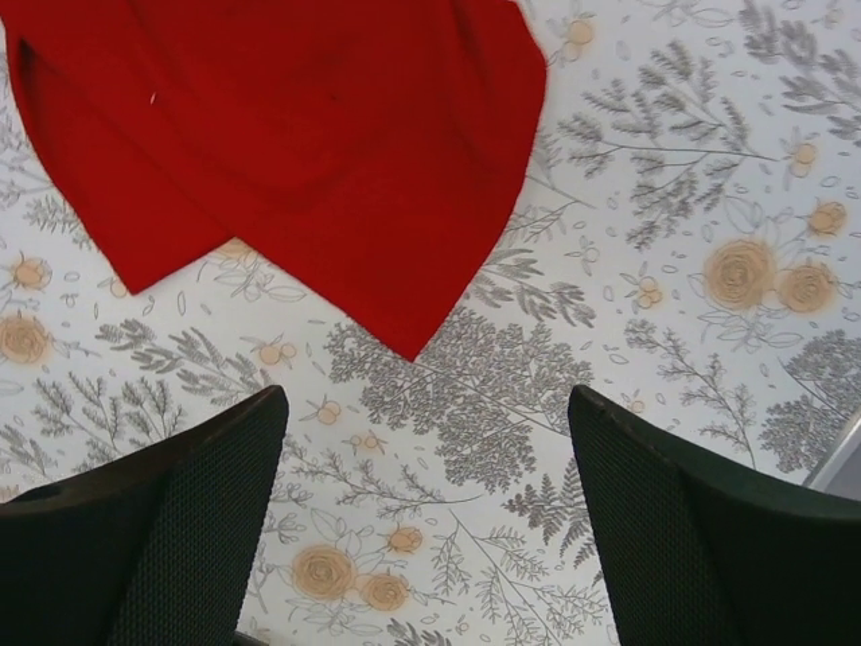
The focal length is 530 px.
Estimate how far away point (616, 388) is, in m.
0.307
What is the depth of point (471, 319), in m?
0.297
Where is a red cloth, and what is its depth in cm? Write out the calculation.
Location: (345, 135)
Edges: (53, 179), (522, 179)
Size in pixels = 522 - 53 = 469 px
Actual size ≈ 24.5 cm
Distance = focal length · actual size / size in pixels = 530 · 24.5 / 469 = 27.7 cm
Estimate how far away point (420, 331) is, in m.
0.295
